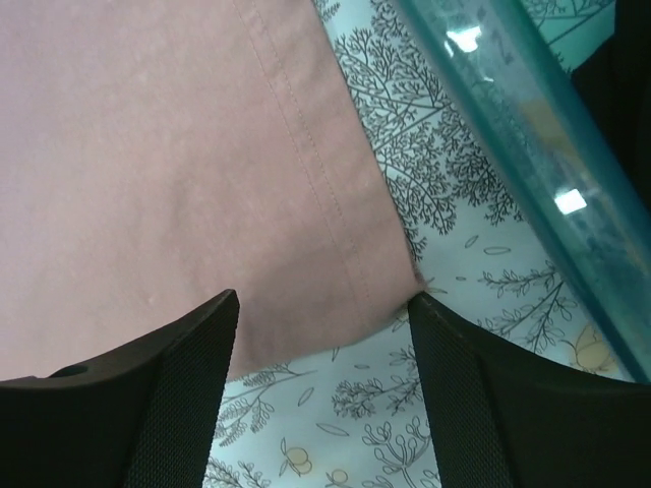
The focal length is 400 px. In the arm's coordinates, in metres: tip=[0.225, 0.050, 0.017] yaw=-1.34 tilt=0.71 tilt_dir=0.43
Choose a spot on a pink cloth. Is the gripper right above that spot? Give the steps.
Pink cloth: at (186, 157)
Going straight down, the gripper lands at: (326, 293)
Offset right in the picture ≈ -0.056 m
Offset up in the picture ≈ 0.052 m
Picture right, in the arm's axes = (cos(yaw), sin(yaw)) = (cos(-1.34), sin(-1.34)) = (0.229, -0.973)
Picture up, in the arm's axes = (-sin(yaw), cos(yaw)) = (0.973, 0.229)
Move = offset right × picture right + offset up × picture up = -0.056 × (0.229, -0.973) + 0.052 × (0.973, 0.229) = (0.038, 0.066) m
Goal = tip + move = (0.225, 0.050) + (0.038, 0.066) = (0.263, 0.116) m
Length of the move = √(0.038² + 0.066²) = 0.076 m
Lined up (within 0.02 m)? 0.076 ≥ 0.02, so no
